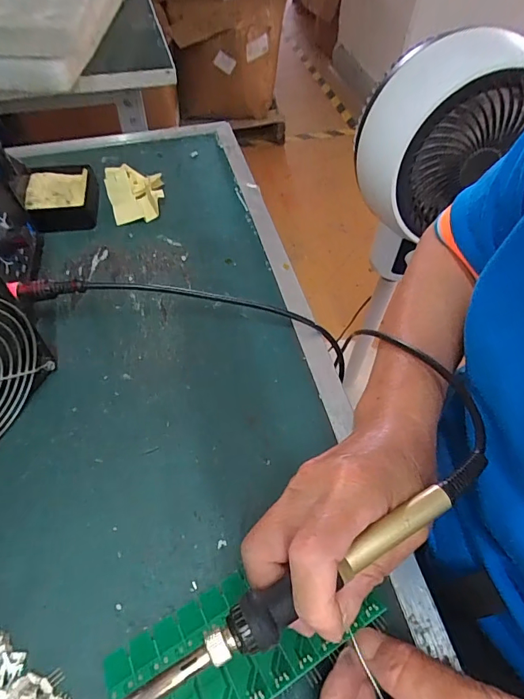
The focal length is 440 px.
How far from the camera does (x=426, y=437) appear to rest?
0.811ft

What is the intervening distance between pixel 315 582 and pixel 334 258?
1427mm

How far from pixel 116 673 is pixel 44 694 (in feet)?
0.11

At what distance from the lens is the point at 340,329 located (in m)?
1.39

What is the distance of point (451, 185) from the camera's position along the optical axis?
55.0 cm

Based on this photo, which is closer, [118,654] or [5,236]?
[118,654]

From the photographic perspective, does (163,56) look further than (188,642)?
Yes

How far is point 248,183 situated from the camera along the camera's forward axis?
46.4 centimetres

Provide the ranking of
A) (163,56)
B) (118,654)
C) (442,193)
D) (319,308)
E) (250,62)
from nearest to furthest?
(118,654), (442,193), (163,56), (319,308), (250,62)

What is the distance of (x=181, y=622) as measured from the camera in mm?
240

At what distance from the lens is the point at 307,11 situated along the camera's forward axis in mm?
2261

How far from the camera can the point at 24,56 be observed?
0.53 metres

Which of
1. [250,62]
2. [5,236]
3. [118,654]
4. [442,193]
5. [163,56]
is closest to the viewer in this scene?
[118,654]

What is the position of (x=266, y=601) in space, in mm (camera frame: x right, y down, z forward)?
(2, 109, 189)

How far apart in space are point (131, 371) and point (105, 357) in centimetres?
2.4

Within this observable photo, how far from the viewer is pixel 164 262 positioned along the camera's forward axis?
0.40 m

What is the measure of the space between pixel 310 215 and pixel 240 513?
1446 millimetres

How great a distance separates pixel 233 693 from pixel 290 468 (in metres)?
0.12

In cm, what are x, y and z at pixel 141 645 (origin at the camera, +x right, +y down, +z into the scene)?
(-6.4, 15.9, 23.3)

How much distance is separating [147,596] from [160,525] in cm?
3.9

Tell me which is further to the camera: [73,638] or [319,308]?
[319,308]

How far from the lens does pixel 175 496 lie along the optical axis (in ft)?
0.92

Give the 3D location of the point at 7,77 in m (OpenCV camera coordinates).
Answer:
(-0.317, -0.339, 0.543)
